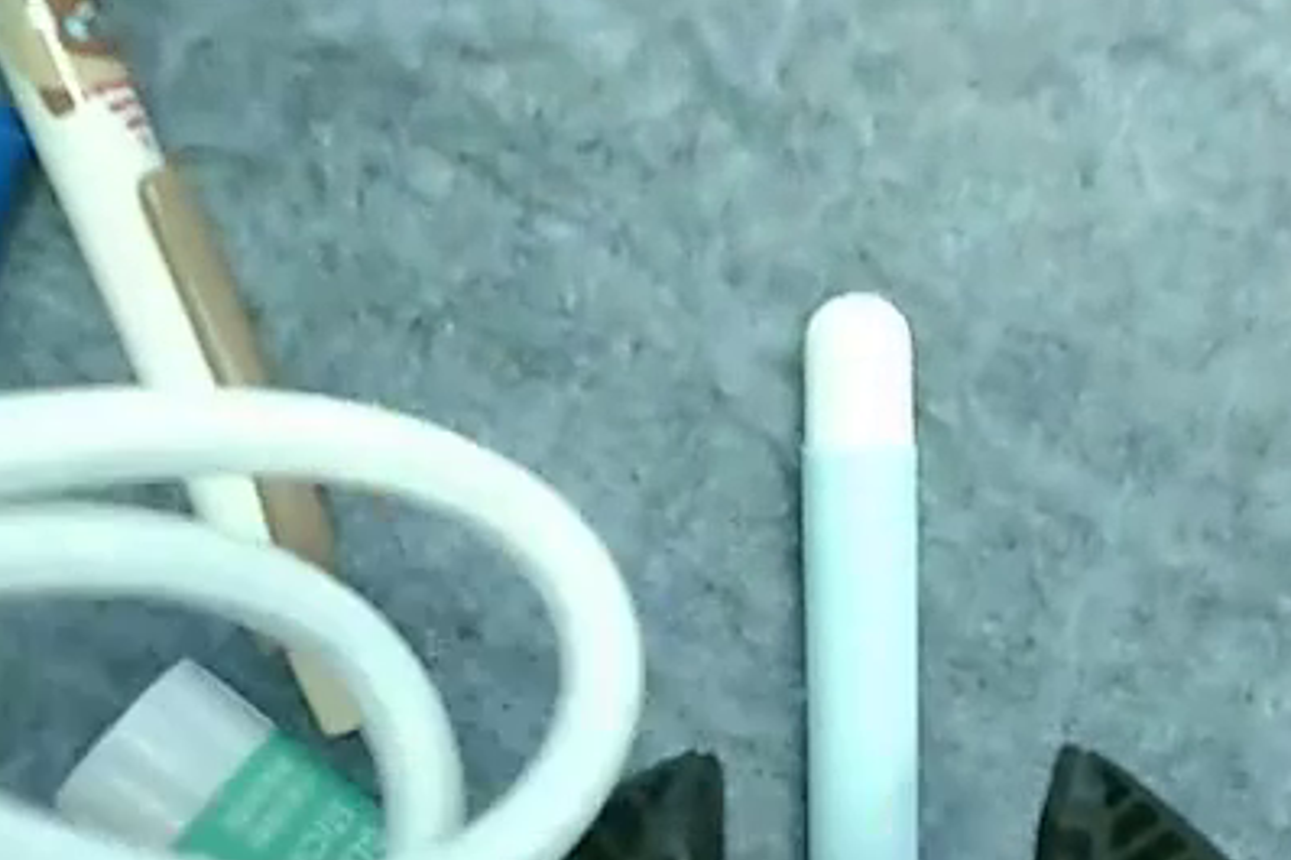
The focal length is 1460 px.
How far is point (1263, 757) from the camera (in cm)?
16.9
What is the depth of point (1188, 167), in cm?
15.4
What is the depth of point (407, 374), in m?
0.158
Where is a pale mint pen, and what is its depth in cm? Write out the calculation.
Pixel: (857, 556)
Opposite edges: (808, 797), (919, 796)
Size in the image = √((919 - 808)² + (797 - 796)²) = 111 px
Actual size ≈ 1.2 cm
Depth = focal length · actual size / size in the image = 1460 · 1.2 / 111 = 15.8 cm
